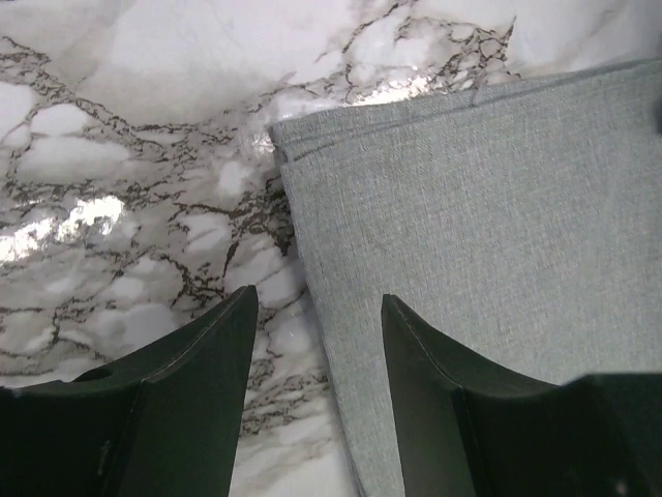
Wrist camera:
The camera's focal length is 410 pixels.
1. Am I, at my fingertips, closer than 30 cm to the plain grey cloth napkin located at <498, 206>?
Yes
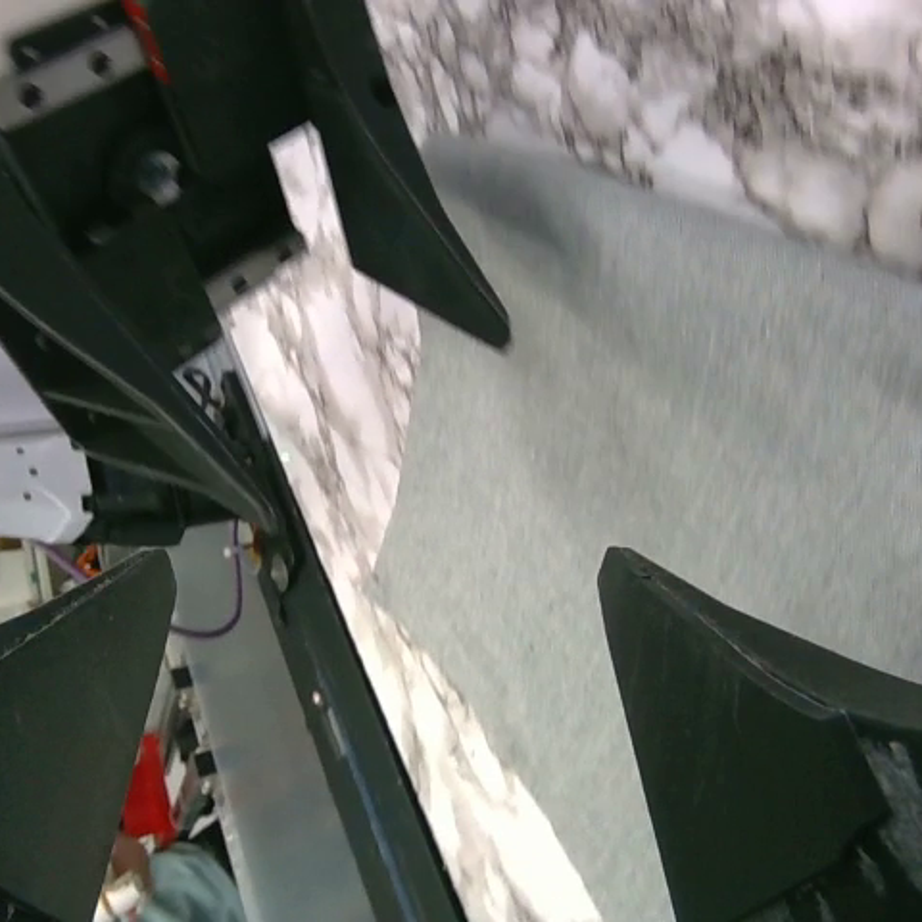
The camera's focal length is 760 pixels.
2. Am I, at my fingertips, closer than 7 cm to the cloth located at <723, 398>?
No
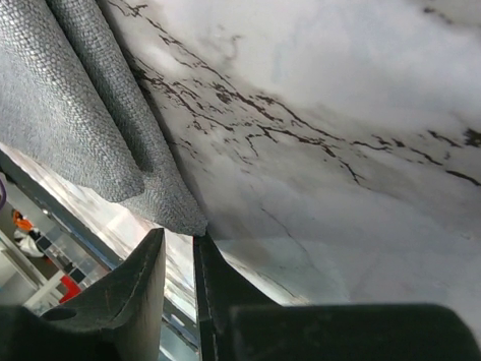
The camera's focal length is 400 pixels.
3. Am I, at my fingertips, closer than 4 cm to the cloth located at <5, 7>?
No
